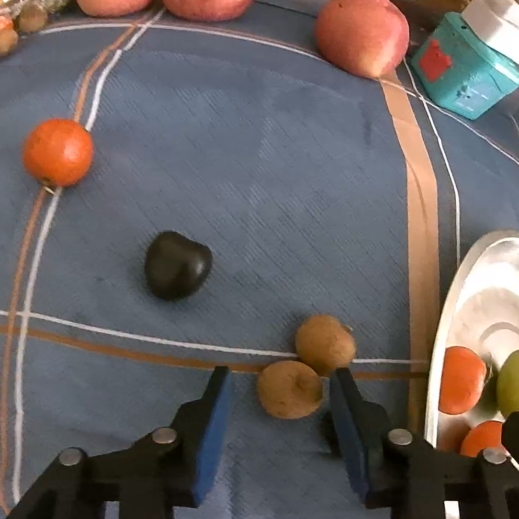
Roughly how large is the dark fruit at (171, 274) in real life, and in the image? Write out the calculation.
Physical span ~ 2.7 cm
Edges: (161, 298), (188, 238)
Apparent span = sqrt((188 - 161)**2 + (298 - 238)**2) = 66 px
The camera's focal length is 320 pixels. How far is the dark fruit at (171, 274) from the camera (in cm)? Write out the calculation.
Distance = focal length * physical span / apparent span = 320 * 2.7 / 66 = 13.1 cm
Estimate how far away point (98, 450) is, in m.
0.108
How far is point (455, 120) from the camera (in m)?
0.243
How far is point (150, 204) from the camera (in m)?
0.141
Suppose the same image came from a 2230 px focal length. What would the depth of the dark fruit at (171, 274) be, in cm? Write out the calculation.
Distance = focal length * physical span / apparent span = 2230 * 2.7 / 66 = 91.2 cm
